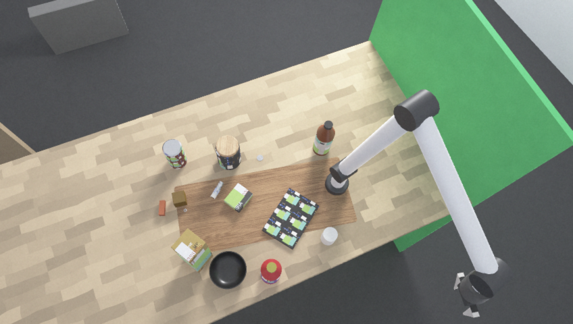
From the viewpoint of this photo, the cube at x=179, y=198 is 1.44 m away.
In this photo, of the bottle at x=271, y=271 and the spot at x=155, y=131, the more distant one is the spot at x=155, y=131.
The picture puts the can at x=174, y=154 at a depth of 1.42 m.
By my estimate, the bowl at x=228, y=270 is 1.39 m from the camera.
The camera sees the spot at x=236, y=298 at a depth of 1.36 m.
